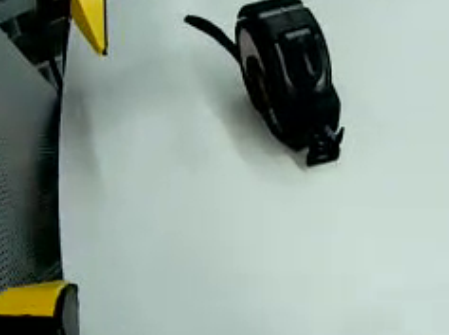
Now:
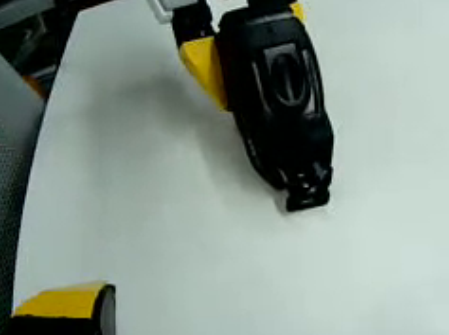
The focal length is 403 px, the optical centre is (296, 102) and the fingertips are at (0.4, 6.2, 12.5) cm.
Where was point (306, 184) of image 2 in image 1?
[321, 142]
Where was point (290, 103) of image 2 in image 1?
[310, 77]
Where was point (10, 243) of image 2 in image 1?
[46, 219]
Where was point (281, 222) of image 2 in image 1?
[302, 174]
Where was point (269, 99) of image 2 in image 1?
[291, 75]
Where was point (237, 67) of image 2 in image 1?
[261, 49]
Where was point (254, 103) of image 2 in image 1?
[277, 78]
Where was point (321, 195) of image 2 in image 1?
[333, 152]
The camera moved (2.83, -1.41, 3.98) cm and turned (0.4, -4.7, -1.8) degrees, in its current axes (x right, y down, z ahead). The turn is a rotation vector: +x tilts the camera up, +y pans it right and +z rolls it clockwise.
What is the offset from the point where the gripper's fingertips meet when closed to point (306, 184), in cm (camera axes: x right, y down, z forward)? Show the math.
Match in image 1: (321, 142)
Lens distortion: small
Without the rotation = (321, 142) rotated by (-0.4, 4.7, 1.8) degrees = (353, 146)
Parallax in x = 353 - 306 = 47 px
Pixels from centre = 353 - 296 = 57 px
Depth = (focal length * move right - pixels from centre * move ahead) / parallax = (403 * 2.83 - 57 * 3.98) / 47 = (1140.49 - 226.86) / 47 = 913.63 / 47 = 19.4 cm
Right of the camera = (x - centre x) * depth / focal length = (306 - 296) * 19.4 / 403 = 0.5 cm
Down from the camera = (y - centre y) * depth / focal length = (184 - 102) * 19.4 / 403 = 3.9 cm
Offset = (right, down, depth) - fingertips = (0.5, 3.9, 19.4) - (0.4, 6.2, 12.5) = (0.1, -2.3, 6.9) cm
If I closed now, would that point be between the fingertips? no
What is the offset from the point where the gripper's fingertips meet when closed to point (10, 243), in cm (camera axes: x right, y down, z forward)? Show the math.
Match in image 1: (46, 219)
Lens distortion: too large to triangulate
Estimated depth ≈ 20.8 cm
Right of the camera ≈ -19.2 cm
Down from the camera ≈ 9.4 cm
Offset = (right, down, depth) - fingertips = (-19.2, 9.4, 20.8) - (0.4, 6.2, 12.5) = (-19.6, 3.2, 8.3) cm
If I closed now, would that point be between the fingertips? no
